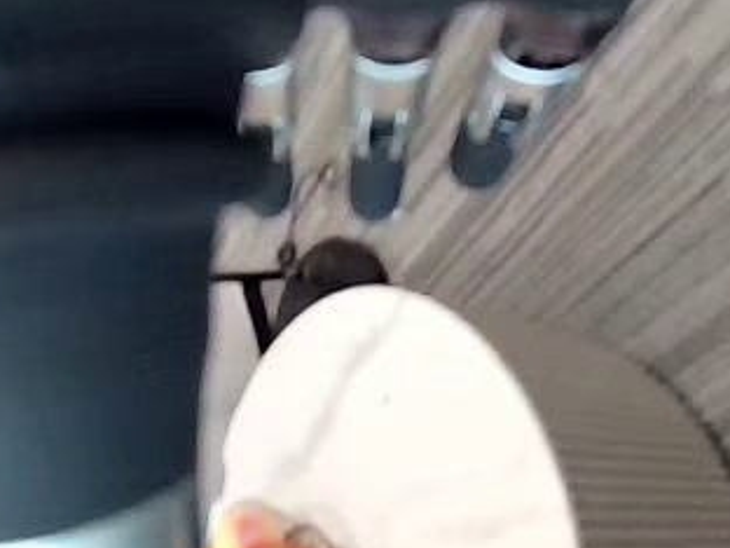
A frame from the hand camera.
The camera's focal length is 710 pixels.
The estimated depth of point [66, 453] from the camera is eight centimetres.
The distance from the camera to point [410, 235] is one hundred fourteen centimetres.
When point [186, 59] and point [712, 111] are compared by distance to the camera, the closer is point [186, 59].
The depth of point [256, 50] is seven centimetres.
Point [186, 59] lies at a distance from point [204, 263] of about two centimetres.
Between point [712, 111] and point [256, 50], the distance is eighty centimetres.
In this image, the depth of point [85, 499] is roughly eight centimetres.
